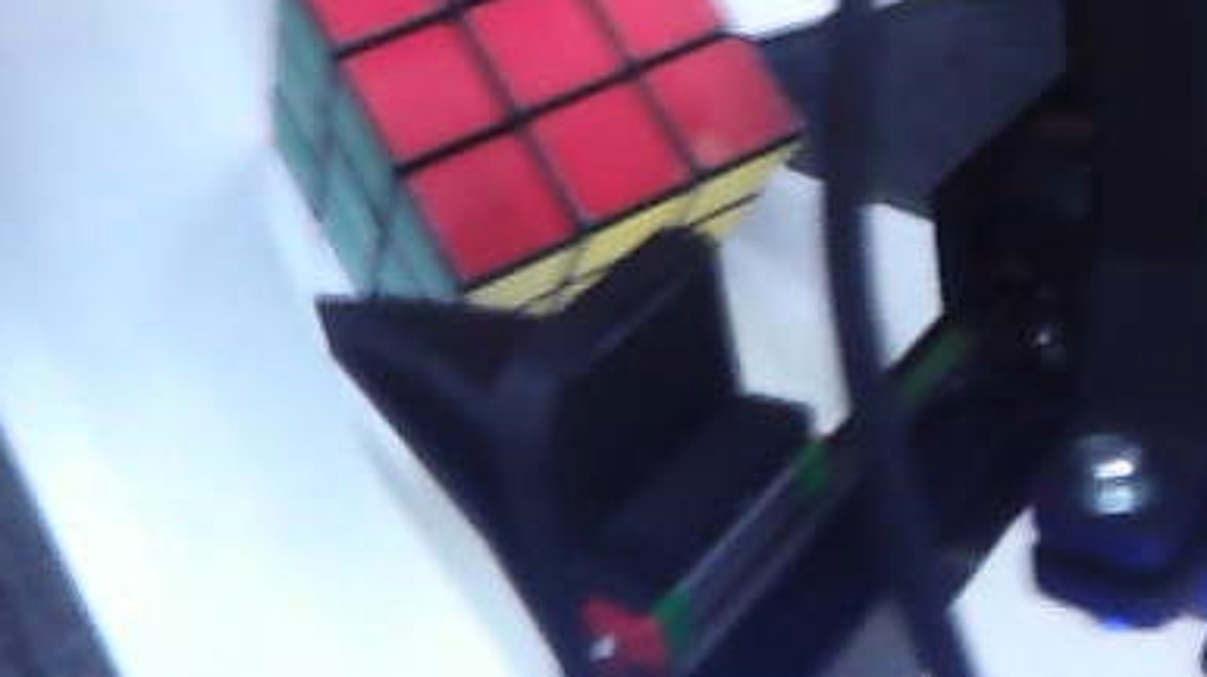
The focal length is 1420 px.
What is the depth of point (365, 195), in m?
0.210
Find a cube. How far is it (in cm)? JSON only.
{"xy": [521, 92], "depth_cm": 19.7}
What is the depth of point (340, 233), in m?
0.233
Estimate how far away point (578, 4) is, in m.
0.204
